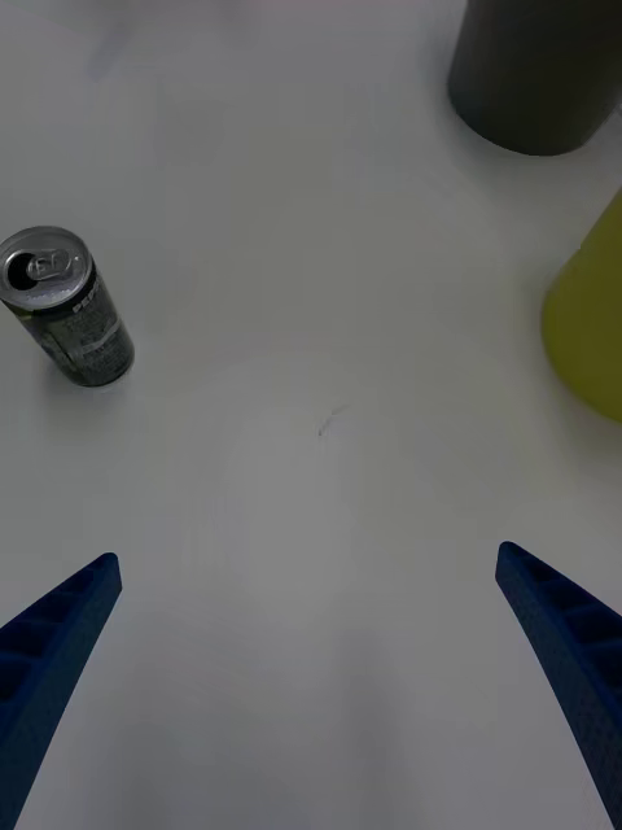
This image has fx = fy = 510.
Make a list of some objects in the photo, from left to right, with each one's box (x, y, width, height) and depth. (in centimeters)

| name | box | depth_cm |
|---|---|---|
| black soda can | [0, 227, 135, 159] | 26.0 |
| dark gray cup | [448, 0, 174, 156] | 41.2 |
| yellow cup | [542, 191, 80, 230] | 34.6 |

